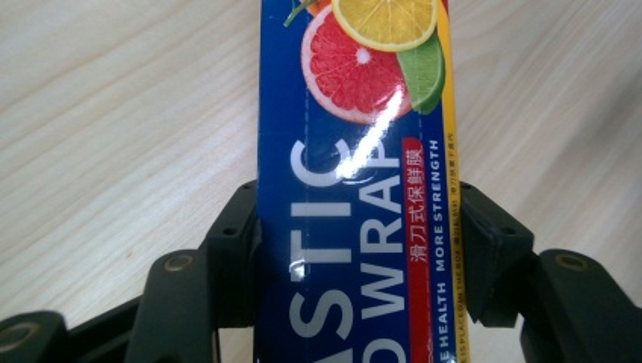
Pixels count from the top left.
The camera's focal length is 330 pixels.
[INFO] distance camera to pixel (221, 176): 157 mm
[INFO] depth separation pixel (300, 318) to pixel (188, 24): 86 mm
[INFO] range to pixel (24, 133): 141 mm
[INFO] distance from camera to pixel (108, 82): 150 mm
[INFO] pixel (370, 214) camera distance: 81 mm
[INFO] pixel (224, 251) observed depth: 69 mm
